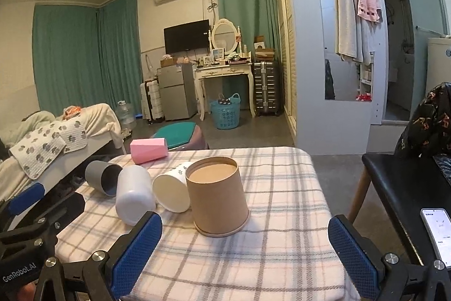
What is the true length of the brown paper cup at column 214, row 184, not its size in pixels? Use millimeters. Leave out the unit.
Answer: 118
How about the brown paper cup at column 214, row 184, does it exceed 120mm across? True or false?
Answer: false
From the camera's point of view, is the brown paper cup at column 214, row 184 or the pink box farther away?
Answer: pink box
Give the depth of the plain white cup at column 135, row 198 relative to the camera. Use millimeters. Leave out the unit.
Answer: 266
